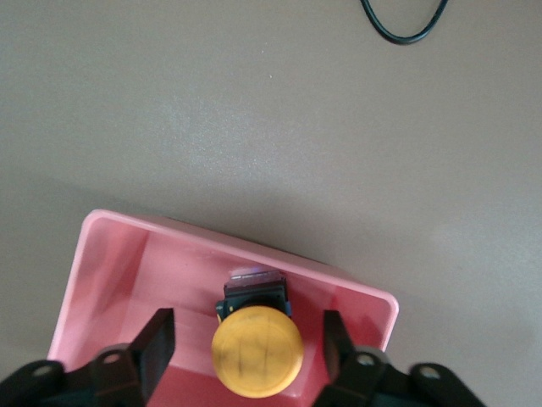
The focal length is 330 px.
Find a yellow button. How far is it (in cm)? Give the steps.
Location: (257, 347)
Opposite edges: (212, 352), (302, 352)
Apparent size = 302 - 212 = 90 px
True size ~ 3.8 cm
Distance = focal length * true size / apparent size = 330 * 3.8 / 90 = 13.9 cm
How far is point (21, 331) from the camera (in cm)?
21.1
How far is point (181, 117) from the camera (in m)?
0.206
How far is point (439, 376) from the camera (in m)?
0.100
